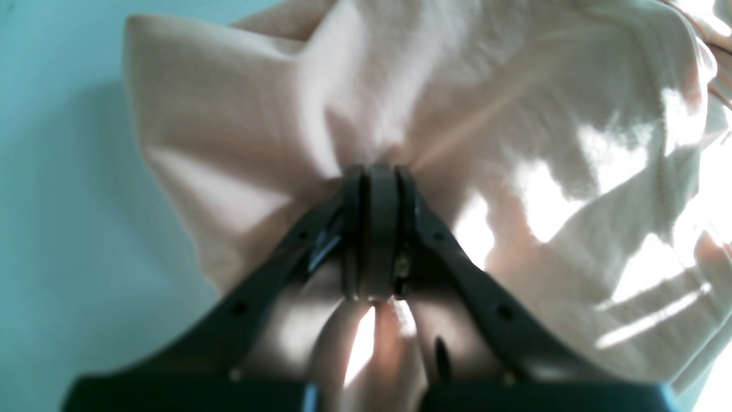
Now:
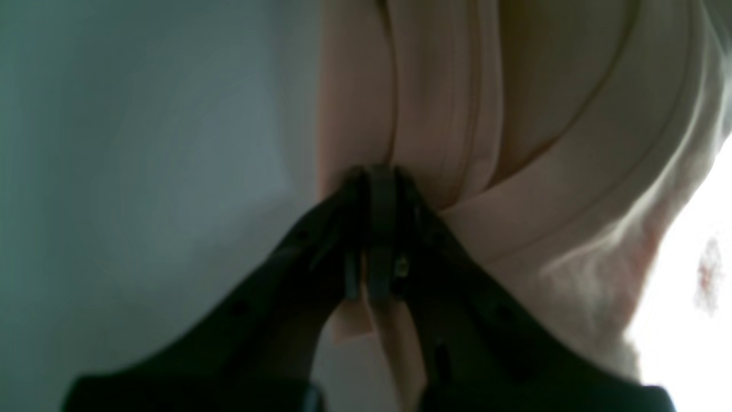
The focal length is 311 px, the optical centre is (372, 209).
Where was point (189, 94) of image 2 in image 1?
[21, 205]
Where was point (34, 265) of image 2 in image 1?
out of view
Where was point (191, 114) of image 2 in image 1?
[24, 231]
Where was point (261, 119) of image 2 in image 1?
[116, 229]
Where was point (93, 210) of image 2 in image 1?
out of view
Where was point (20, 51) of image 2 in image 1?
out of view
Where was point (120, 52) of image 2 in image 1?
out of view
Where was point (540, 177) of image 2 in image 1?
hidden
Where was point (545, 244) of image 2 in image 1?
hidden
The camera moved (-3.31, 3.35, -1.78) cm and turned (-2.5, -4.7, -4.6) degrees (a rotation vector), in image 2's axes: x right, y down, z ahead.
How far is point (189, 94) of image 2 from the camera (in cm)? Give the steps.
In image 1: (21, 205)
Lens distortion: too large to triangulate
Depth ~ 13.0 cm
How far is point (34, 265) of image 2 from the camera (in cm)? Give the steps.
In image 1: out of view, so can't triangulate
Depth ~ 12.1 cm
